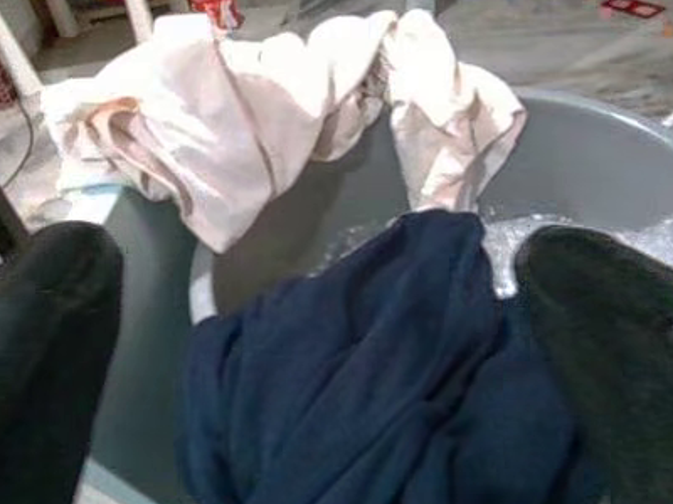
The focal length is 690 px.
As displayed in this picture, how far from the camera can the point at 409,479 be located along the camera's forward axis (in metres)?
0.28

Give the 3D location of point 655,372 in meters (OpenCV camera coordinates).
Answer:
(0.033, 0.012, 0.074)

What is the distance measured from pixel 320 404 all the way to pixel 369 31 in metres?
0.30

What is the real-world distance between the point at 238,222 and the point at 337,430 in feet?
0.56

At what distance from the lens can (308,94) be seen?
441 millimetres

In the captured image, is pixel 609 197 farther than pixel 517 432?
Yes

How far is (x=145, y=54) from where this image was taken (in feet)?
1.29

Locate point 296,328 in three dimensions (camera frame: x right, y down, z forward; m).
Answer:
(-0.020, 0.037, 0.329)

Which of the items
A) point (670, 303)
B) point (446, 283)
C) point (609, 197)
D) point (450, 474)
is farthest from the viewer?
point (609, 197)

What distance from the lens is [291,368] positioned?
0.32 meters

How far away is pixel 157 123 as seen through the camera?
39.4 centimetres

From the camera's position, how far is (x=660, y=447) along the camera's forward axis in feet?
0.24

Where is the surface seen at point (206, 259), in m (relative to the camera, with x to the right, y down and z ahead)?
(-0.080, 0.005, 0.415)

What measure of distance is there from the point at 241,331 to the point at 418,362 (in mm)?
97

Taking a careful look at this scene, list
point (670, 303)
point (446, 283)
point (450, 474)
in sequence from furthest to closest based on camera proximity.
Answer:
point (446, 283)
point (450, 474)
point (670, 303)

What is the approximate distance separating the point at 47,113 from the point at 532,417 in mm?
309

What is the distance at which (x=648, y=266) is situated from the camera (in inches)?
3.26

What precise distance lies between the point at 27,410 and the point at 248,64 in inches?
14.72

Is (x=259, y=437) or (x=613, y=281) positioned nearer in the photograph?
(x=613, y=281)

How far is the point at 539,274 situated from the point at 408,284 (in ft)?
0.79

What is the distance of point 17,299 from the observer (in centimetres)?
7.1

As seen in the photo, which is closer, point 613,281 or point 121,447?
point 613,281

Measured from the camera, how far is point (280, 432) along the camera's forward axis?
11.82 inches
